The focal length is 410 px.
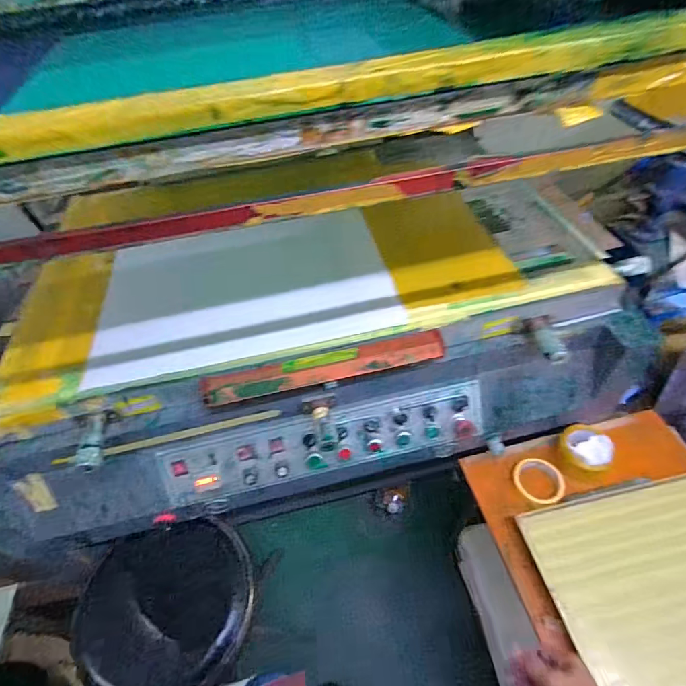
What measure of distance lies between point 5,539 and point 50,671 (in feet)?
2.078

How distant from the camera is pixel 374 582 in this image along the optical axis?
127.0 centimetres

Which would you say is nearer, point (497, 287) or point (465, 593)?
point (497, 287)

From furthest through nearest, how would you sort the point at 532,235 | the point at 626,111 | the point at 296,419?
the point at 626,111
the point at 532,235
the point at 296,419

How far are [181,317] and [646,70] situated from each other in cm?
76.6

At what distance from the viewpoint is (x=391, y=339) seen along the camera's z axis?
2.287 ft

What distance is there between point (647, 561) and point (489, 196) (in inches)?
33.19

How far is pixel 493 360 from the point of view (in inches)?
30.54

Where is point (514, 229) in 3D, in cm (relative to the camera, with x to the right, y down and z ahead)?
(36.8, -24.5, 88.2)

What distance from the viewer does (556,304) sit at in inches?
29.80

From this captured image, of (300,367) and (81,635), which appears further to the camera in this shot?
(81,635)

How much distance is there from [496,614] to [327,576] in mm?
494

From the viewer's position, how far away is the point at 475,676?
1086mm

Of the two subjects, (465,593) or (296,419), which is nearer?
(296,419)

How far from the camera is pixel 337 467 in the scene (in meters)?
0.813

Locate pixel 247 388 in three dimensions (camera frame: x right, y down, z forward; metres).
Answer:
(-0.151, 0.072, 0.651)

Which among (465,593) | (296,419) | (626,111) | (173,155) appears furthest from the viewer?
(626,111)

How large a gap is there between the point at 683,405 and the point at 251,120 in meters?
1.728

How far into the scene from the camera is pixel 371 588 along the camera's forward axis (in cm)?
126.2

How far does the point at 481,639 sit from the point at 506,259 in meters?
1.032

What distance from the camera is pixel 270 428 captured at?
2.479 feet

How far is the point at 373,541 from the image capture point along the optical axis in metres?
1.319

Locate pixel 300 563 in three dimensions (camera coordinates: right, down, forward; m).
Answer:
(-0.132, 0.692, 1.286)
